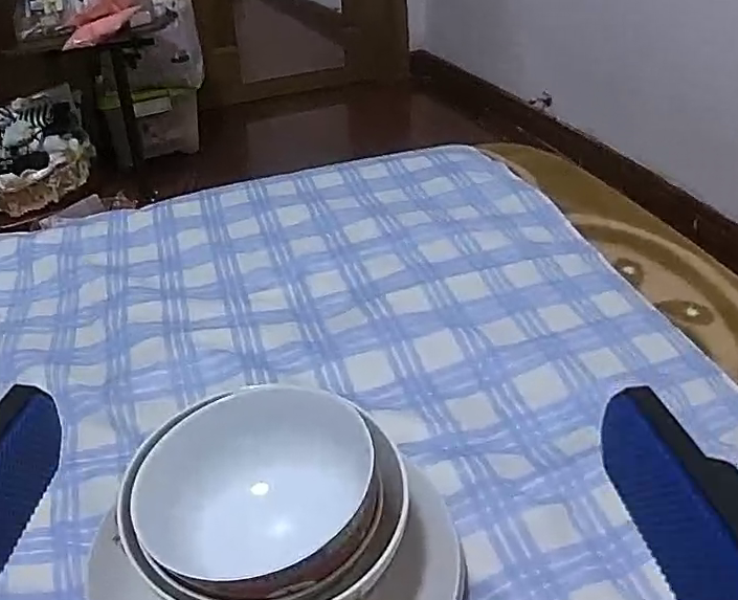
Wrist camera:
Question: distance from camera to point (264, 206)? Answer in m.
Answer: 0.638 m

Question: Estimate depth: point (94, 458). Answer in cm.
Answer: 38.8 cm

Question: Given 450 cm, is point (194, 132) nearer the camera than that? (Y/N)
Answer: Y

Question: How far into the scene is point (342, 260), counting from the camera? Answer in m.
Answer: 0.555 m

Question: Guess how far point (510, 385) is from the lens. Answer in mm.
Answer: 429 mm

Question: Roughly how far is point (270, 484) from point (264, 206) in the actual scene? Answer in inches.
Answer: 15.6 in

